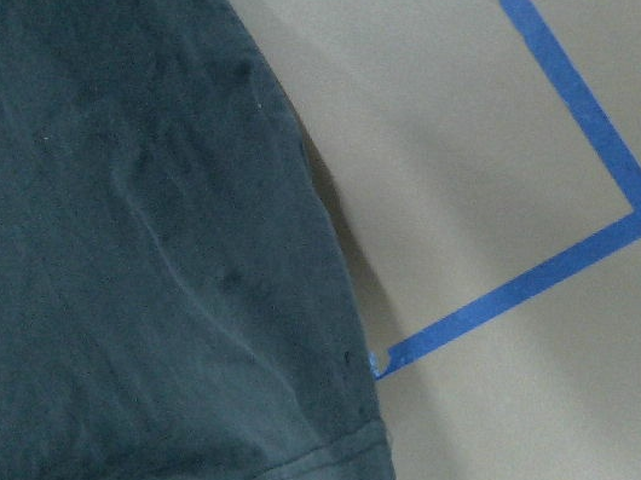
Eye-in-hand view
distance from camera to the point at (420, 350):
24.0 centimeters
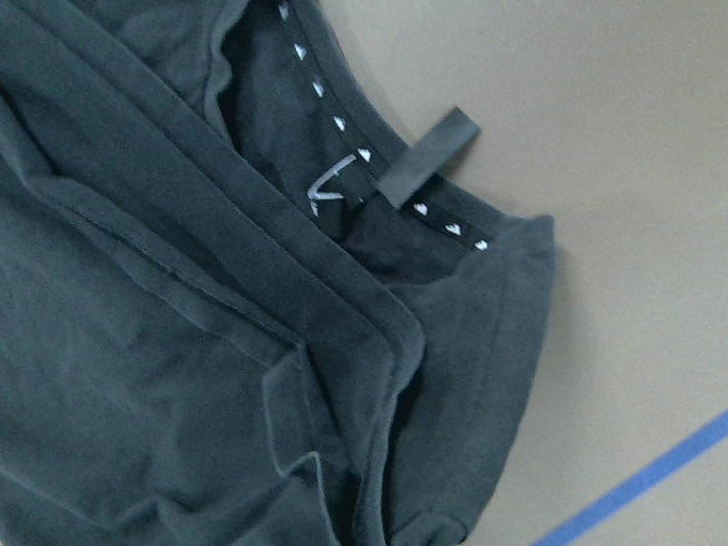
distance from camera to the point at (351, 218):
29.4 centimeters
